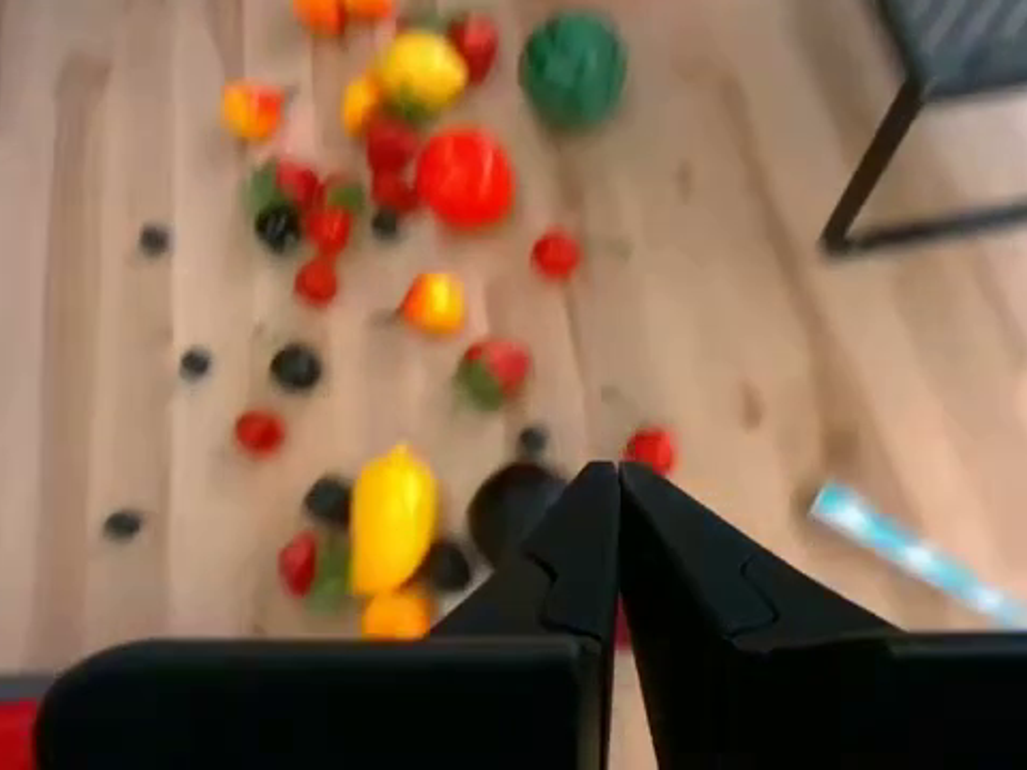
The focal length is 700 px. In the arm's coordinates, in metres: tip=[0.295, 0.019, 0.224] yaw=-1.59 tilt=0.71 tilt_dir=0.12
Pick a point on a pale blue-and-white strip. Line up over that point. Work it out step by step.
Pale blue-and-white strip: pixel (910, 550)
Where the gripper would land: (639, 591)
Gap right in the picture ≈ 0.126 m
Gap up in the picture ≈ 0.018 m
Picture right, in the arm's axes = (cos(yaw), sin(yaw)) = (cos(-1.59), sin(-1.59)) = (-0.019, -1.000)
Picture up, in the arm's axes = (-sin(yaw), cos(yaw)) = (1.000, -0.019)
Move = gap right · picture right + gap up · picture up = 0.126 · (-0.019, -1.000) + 0.018 · (1.000, -0.019) = (0.016, -0.126) m
New position = tip + move = (0.295, 0.019) + (0.016, -0.126) = (0.311, -0.107) m
Distance to move = √(0.016² + (-0.126)²) = 0.127 m
Lined up already (within 0.02 m)? 0.127 ≥ 0.02, so no
